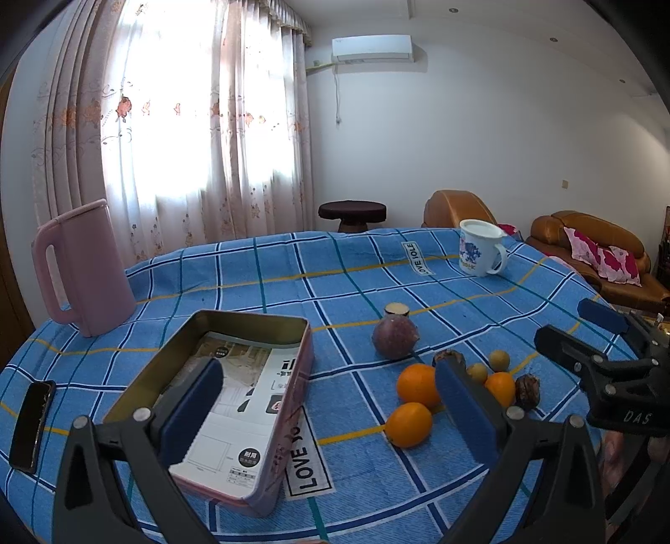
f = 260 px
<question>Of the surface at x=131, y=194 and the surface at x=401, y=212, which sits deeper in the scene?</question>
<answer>the surface at x=401, y=212</answer>
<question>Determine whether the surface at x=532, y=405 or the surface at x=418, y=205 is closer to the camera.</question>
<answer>The closer one is the surface at x=532, y=405.</answer>
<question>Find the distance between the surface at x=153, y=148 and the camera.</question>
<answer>I'd say 0.84 m.</answer>
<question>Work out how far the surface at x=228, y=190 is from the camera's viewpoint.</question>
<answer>The surface at x=228, y=190 sits about 1.37 m away.</answer>
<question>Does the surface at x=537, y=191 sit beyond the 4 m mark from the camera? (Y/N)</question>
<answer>N</answer>
